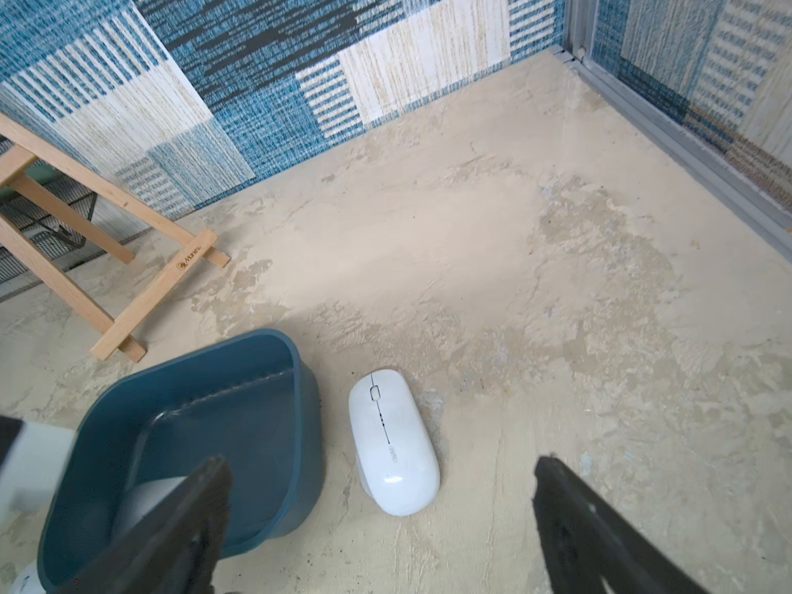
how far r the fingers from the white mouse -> 189 millimeters
